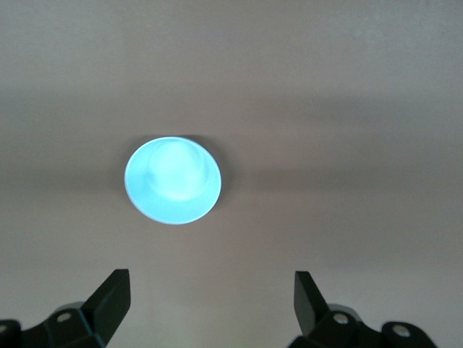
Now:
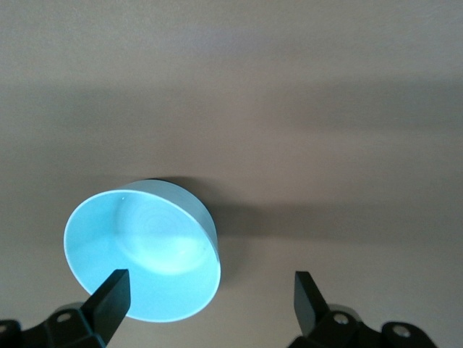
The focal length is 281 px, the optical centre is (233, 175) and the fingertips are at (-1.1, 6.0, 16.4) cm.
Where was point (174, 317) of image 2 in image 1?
[184, 221]
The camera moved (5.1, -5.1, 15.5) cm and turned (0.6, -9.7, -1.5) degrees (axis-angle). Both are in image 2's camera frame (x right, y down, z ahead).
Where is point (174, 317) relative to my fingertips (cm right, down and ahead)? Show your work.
Match in image 1: (184, 221)
Lens distortion: small
Corrected for the turn = (184, 221) rotated by (-0.6, 9.7, 1.5) degrees = (231, 223)
Disparity in y = 223 - 317 = -94 px
Pixels from centre = 223 - 175 = 48 px
Depth = (focal length · move down - pixels from centre · move ahead) / disparity = (281 · (-5.1) - 48 · 15.5) / (-94) = (-1433.1 - 744) / (-94) = -2177.1 / (-94) = 23.2 cm
Right of the camera = (x - centre x) · depth / focal length = (174 - 233) · 23.2 / 281 = -4.9 cm
Down from the camera = (y - centre y) · depth / focal length = (317 - 175) · 23.2 / 281 = 11.7 cm
From the fingertips = (right, down, depth) - fingertips = (-4.9, 11.7, 23.2) - (-1.1, 6.0, 16.4) = (-3.8, 5.7, 6.8) cm
Between the fingers? no
